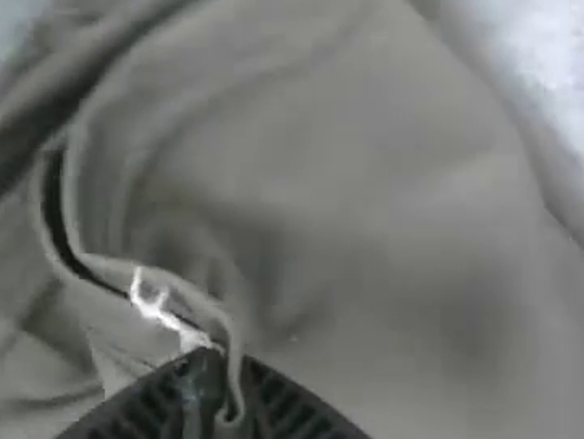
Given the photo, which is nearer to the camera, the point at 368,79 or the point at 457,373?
the point at 368,79

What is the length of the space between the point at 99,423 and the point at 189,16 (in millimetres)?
84

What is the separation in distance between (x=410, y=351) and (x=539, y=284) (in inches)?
1.37

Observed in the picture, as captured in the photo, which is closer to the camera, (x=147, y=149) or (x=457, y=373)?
(x=147, y=149)

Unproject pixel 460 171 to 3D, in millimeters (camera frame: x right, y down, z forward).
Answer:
(38, -11, 167)

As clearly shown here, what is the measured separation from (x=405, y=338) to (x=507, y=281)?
0.028m

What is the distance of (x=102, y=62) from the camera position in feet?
0.500

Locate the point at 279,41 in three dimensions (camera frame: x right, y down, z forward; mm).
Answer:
(-3, -37, 154)

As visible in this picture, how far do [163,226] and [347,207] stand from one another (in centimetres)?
4.2

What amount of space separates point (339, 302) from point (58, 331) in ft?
0.218

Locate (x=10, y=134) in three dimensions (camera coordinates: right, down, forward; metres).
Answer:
(-0.059, -0.018, 0.153)

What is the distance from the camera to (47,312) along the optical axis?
0.165 meters

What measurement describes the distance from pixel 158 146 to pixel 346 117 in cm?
4.2

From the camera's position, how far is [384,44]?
0.159m

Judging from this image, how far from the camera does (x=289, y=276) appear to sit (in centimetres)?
17.2

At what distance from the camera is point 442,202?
0.168 m

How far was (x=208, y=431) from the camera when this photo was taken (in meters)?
0.118

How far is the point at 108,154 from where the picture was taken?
15.5 centimetres

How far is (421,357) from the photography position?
7.11 inches

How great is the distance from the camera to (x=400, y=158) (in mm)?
165
